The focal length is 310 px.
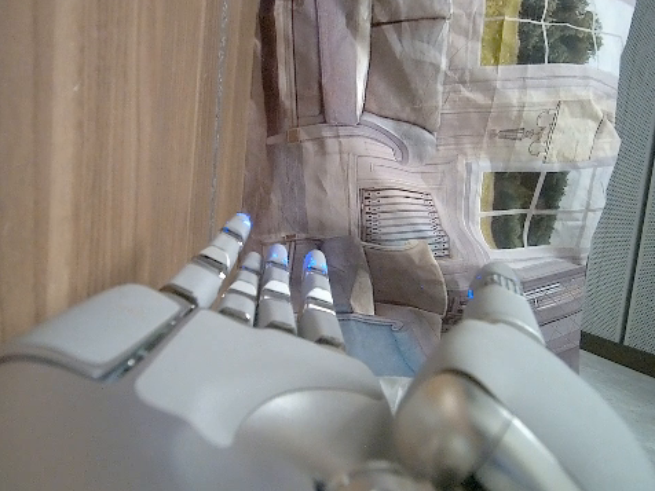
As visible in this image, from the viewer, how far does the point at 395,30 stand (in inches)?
24.48

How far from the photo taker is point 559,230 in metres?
0.744

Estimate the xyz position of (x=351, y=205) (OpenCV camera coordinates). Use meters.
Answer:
(0.045, -0.070, 0.602)

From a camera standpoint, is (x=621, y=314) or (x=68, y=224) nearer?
(x=68, y=224)

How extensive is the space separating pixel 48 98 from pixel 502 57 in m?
0.724

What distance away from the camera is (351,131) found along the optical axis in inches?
23.59

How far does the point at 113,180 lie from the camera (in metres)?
0.160

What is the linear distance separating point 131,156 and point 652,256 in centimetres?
173.7

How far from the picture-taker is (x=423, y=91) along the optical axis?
643 millimetres

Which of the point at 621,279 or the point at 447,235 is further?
the point at 621,279

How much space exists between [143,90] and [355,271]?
52.6 centimetres

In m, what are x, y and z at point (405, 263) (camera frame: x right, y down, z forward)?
(0.156, 0.034, 0.633)

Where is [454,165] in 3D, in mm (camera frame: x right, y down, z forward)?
(272, -157, 685)

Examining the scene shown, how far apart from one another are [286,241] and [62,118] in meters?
0.504

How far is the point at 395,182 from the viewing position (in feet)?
2.033

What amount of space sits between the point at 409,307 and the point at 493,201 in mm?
288

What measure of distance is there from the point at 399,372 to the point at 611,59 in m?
0.736

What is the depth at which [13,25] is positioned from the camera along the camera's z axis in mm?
97

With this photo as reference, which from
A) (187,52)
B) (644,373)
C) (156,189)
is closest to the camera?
(156,189)

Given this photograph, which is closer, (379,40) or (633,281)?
(379,40)

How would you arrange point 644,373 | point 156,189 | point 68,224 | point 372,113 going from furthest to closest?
1. point 644,373
2. point 372,113
3. point 156,189
4. point 68,224

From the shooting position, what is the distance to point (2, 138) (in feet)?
0.312

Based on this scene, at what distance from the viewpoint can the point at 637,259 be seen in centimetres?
129.5
